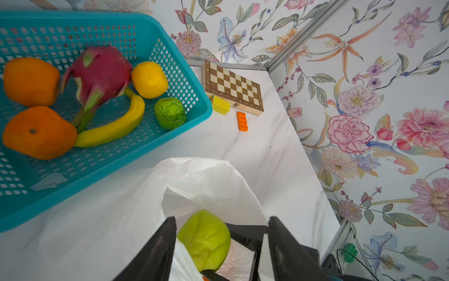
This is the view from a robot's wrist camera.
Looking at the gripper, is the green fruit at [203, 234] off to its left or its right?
Pretty sure it's left.
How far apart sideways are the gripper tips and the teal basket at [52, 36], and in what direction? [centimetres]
Probably 28.7 cm left.
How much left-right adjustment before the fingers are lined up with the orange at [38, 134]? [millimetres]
267 mm left to line up with the orange at [38, 134].
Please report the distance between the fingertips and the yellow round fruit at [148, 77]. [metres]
Something like 0.336 m.
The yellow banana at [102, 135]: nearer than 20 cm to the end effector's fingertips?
No.
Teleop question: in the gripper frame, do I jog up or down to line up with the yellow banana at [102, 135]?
In the end effector's frame, the vertical direction toward the yellow banana at [102, 135] is down.
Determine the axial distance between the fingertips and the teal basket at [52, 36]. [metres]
Something like 0.253 m.
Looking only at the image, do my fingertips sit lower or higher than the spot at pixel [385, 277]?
In the image, the fingertips appear higher than the spot at pixel [385, 277].
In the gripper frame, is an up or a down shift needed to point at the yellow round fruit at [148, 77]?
In the gripper's own frame, pointing straight at the yellow round fruit at [148, 77] requires the gripper to move up.
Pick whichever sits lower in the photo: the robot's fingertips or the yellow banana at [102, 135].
The robot's fingertips are lower in the photo.
